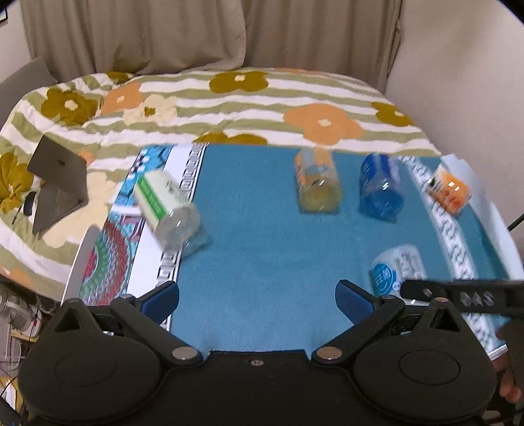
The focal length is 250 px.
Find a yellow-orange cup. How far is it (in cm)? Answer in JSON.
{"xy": [316, 183], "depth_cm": 29.1}
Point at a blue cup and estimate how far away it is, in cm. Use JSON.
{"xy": [380, 187], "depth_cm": 29.2}
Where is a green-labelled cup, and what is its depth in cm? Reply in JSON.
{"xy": [165, 205], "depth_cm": 25.7}
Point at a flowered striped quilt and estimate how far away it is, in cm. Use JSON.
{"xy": [229, 108], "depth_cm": 82.8}
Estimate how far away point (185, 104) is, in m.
0.869
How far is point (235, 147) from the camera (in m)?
0.414
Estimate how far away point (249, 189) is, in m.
0.356
